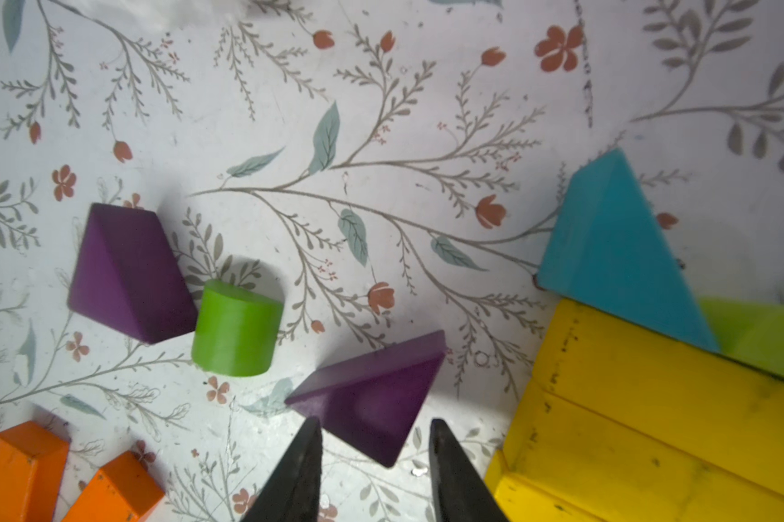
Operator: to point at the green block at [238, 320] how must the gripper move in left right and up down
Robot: 5.6 cm to the left and 1.5 cm up
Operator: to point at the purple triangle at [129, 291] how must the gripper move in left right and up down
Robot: 9.6 cm to the left and 2.7 cm up
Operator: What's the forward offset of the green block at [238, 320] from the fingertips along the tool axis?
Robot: 3.7 cm
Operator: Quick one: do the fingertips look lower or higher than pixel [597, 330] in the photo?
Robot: lower
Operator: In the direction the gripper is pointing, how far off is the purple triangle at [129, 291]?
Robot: 3.7 cm
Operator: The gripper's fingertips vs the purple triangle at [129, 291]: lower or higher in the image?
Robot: lower
